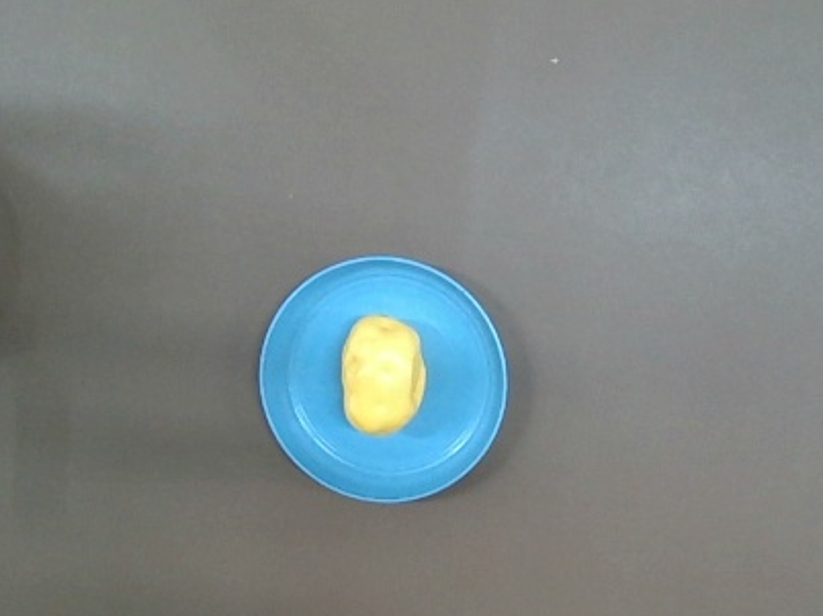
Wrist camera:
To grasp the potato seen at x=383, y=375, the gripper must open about 6.3 centimeters.
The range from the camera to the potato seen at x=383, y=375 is 59.3 centimeters.
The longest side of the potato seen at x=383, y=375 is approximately 9.1 centimeters.
